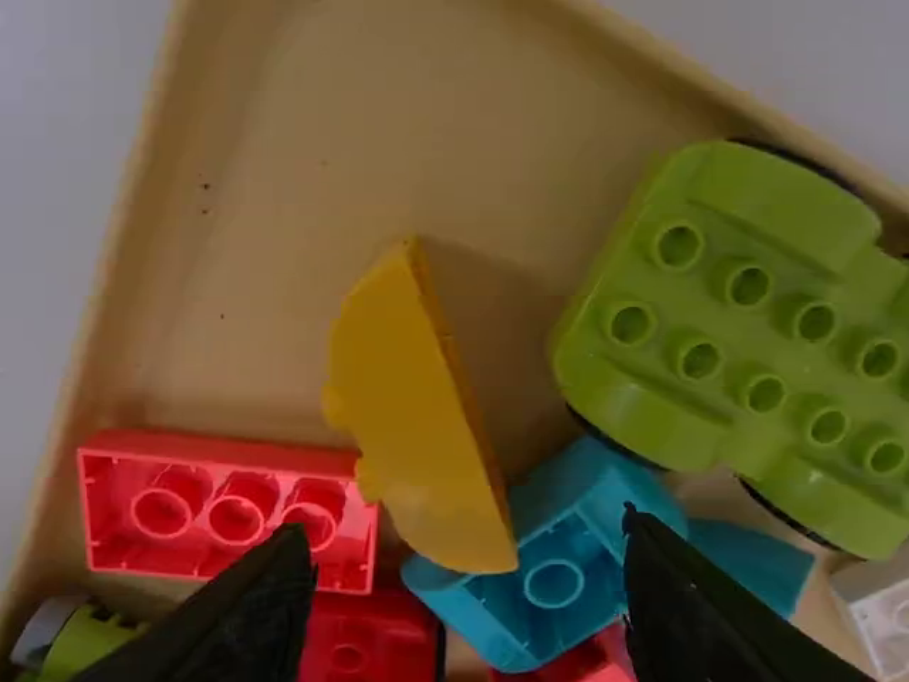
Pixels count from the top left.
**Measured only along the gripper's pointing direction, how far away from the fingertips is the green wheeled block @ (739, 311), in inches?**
1.0 inches more.

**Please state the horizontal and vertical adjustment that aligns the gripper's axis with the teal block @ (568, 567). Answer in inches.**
The in-plane displacement from the gripper axis to the teal block @ (568, 567) amounts to 0.9 inches right and 1.0 inches down.

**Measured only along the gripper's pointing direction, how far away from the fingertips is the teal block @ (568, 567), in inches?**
0.7 inches more.

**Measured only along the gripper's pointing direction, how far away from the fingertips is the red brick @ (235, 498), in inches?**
0.9 inches more.

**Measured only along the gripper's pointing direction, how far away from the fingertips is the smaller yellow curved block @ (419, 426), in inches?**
0.5 inches more.

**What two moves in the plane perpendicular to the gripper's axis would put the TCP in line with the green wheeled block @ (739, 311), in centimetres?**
Move the gripper 5.0 centimetres right and 3.3 centimetres up.

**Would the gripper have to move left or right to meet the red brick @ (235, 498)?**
Looks like left.

